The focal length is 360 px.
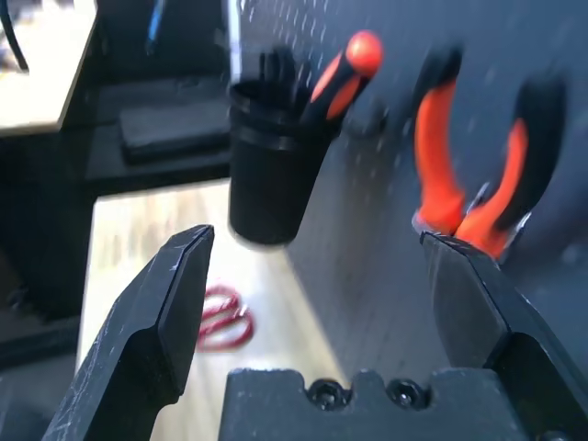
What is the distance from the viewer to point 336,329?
0.420 meters

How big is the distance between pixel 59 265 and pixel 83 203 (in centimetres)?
29.2

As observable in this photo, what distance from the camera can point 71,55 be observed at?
3.082 feet

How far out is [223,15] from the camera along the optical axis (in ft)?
4.932

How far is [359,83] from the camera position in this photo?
0.216 meters

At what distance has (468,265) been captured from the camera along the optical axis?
0.094m

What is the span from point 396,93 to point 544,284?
0.147m

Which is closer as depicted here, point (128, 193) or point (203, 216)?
point (203, 216)

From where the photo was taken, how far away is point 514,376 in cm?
7.8

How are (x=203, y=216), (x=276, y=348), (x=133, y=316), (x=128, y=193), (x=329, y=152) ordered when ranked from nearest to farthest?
(x=133, y=316) < (x=329, y=152) < (x=276, y=348) < (x=203, y=216) < (x=128, y=193)

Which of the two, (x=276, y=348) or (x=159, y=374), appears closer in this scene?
(x=159, y=374)

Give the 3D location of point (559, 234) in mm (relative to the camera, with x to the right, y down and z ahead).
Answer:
(117, 8, 157)

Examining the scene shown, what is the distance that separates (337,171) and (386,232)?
9.2 cm

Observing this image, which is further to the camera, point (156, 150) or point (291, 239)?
point (156, 150)

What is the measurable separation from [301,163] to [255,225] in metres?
0.066

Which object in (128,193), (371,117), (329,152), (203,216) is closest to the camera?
(371,117)

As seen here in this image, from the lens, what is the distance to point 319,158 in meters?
0.258

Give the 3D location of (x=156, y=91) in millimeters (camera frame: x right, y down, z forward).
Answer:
(-514, -487, 1409)

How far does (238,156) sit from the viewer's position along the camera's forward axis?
0.856 feet

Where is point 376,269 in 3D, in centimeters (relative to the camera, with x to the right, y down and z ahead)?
(7.4, 4.5, 31.2)

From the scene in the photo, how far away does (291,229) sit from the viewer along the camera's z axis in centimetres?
29.7

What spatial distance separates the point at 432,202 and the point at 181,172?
877mm

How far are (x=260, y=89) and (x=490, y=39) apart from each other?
0.161m
